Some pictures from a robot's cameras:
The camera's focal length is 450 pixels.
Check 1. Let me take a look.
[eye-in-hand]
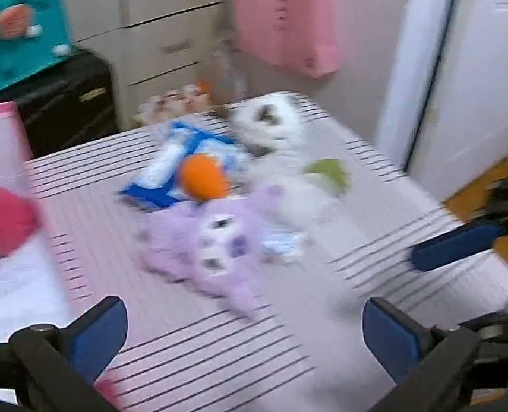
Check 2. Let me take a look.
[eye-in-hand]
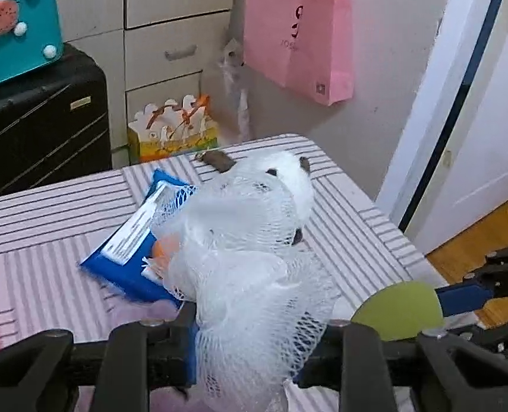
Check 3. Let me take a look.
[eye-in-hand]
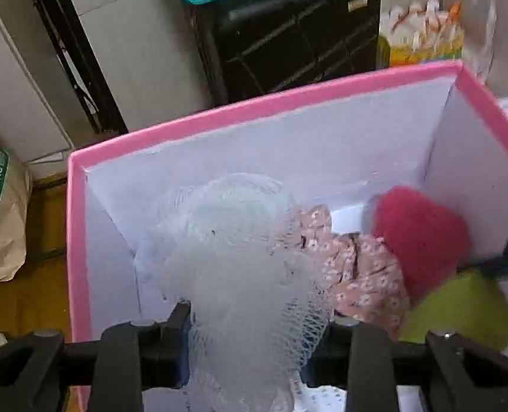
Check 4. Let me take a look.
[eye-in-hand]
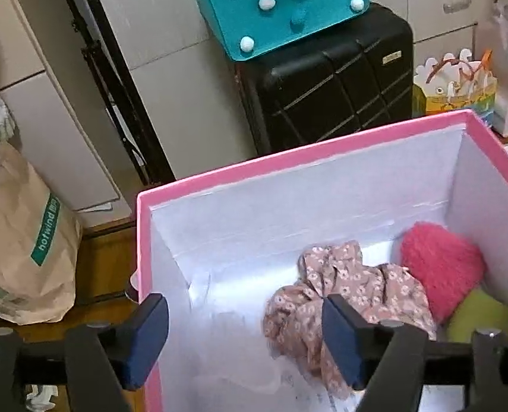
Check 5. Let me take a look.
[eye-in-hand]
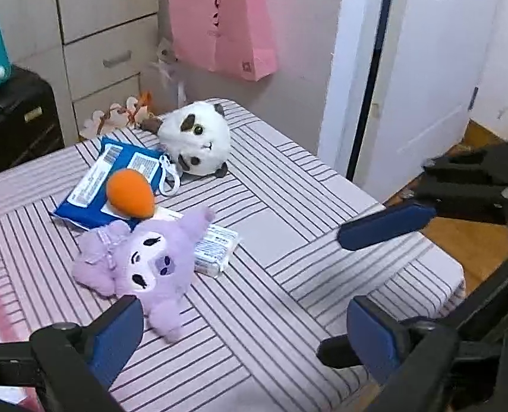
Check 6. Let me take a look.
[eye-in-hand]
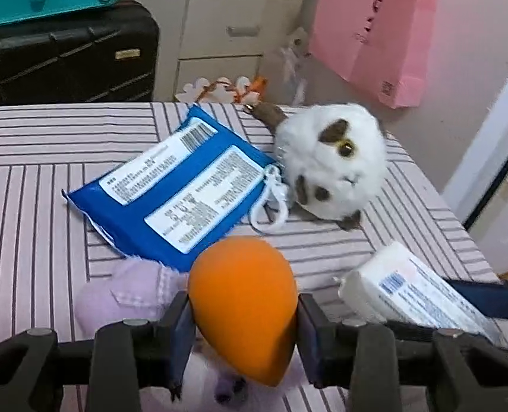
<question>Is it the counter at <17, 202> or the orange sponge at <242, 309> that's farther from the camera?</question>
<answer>the counter</answer>
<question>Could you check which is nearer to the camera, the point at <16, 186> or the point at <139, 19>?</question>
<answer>the point at <16, 186></answer>
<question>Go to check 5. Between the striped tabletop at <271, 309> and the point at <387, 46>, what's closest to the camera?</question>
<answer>the striped tabletop at <271, 309></answer>
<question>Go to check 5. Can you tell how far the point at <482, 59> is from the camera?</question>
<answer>144.4 cm</answer>
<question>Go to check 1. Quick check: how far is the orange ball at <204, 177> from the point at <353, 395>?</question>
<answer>21.7 cm</answer>
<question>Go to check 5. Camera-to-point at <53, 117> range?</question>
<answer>91.6 cm</answer>
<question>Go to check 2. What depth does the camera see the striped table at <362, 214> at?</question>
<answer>42.4 cm</answer>
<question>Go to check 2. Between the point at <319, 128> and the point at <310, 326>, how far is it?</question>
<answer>99.1 cm</answer>
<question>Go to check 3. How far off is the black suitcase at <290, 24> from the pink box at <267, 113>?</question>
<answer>56.5 cm</answer>
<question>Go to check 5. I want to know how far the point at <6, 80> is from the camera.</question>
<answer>84.2 cm</answer>
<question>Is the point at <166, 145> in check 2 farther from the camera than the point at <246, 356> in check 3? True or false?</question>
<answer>true</answer>
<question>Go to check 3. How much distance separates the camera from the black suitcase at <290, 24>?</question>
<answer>69.7 cm</answer>
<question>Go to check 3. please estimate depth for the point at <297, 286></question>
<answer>12.0 cm</answer>
